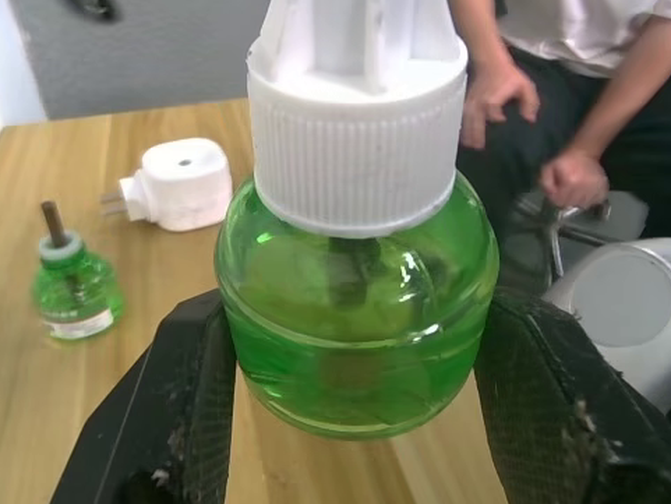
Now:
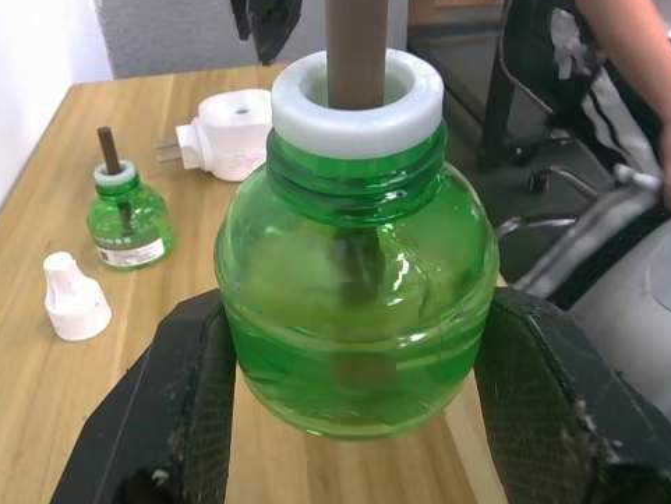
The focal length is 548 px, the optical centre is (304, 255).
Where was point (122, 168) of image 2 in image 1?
[67, 239]
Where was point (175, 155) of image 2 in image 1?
[119, 208]
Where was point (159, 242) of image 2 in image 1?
[107, 312]
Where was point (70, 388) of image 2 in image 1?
[28, 468]
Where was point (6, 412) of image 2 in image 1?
out of view
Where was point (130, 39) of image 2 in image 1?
[60, 75]
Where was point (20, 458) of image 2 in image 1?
out of view
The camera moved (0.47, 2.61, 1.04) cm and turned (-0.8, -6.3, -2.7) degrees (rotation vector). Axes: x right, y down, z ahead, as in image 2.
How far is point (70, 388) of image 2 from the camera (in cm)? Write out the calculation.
Match in image 1: (28, 468)
Lens distortion: small
Without the rotation = (28, 468) rotated by (0.8, 6.3, 2.7) degrees = (92, 438)
Shift in y = 438 - 388 = 50 px
Pixels from centre = 438 - 255 = 183 px
Depth = (focal length * move down - pixels from centre * move ahead) / shift = (548 * 2.61 - 183 * 1.04) / 50 = (1430.28 - 190.32) / 50 = 1239.96 / 50 = 24.8 cm
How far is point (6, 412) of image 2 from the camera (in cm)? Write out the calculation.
Match in image 1: out of view, so can't triangulate
Estimated depth ~ 23.2 cm
